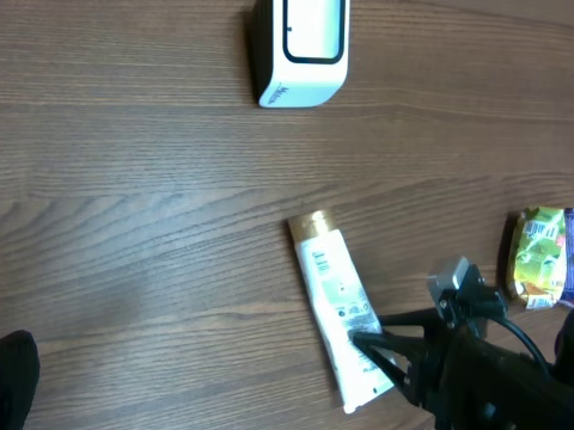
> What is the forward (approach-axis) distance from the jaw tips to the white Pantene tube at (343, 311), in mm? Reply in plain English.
The gripper's remaining advance to be level with the white Pantene tube at (343, 311) is 241 mm.
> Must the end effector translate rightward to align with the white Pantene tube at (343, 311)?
yes
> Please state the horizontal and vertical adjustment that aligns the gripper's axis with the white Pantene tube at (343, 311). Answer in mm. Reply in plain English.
The in-plane displacement from the gripper axis to the white Pantene tube at (343, 311) amounts to 110 mm right and 188 mm down.
